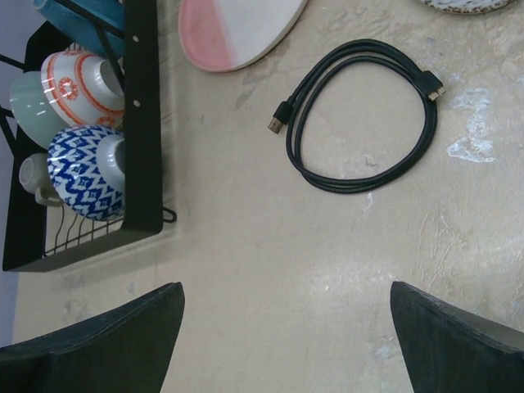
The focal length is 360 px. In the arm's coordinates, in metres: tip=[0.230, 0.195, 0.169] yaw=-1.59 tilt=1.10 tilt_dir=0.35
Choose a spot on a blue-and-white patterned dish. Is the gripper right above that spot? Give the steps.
Blue-and-white patterned dish: pixel (87, 147)
Where the gripper would land: (403, 288)
Gap right in the image ≈ -0.284 m
Gap up in the image ≈ 0.146 m
Image right, in the arm's axes = (cos(yaw), sin(yaw)) = (cos(-1.59), sin(-1.59)) = (-0.019, -1.000)
Image up, in the arm's axes = (-sin(yaw), cos(yaw)) = (1.000, -0.019)
Move = gap right · image right + gap up · image up = -0.284 · (-0.019, -1.000) + 0.146 · (1.000, -0.019) = (0.151, 0.281) m
Target = tip + move = (0.230, 0.195) + (0.151, 0.281) = (0.381, 0.476) m
Length of the move = √(0.151² + 0.281²) = 0.319 m
Lined up (within 0.02 m)? 0.319 ≥ 0.02, so no
